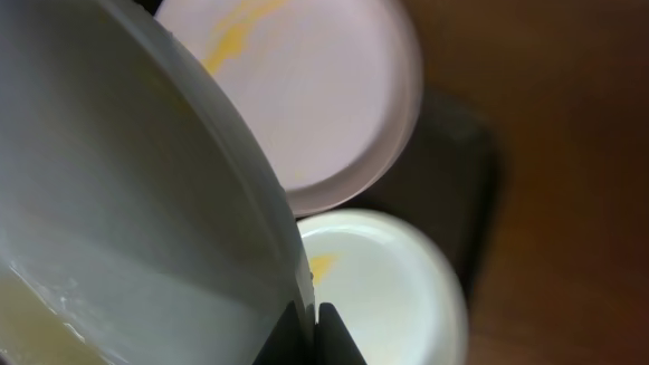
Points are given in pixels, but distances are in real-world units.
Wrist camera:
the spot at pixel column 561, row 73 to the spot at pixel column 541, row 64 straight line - 26 mm
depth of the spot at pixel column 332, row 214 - 288 mm
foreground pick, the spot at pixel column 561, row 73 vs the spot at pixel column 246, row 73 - the spot at pixel column 246, row 73
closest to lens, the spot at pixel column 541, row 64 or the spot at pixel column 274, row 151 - the spot at pixel column 274, row 151
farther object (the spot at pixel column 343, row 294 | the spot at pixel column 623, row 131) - the spot at pixel column 623, row 131
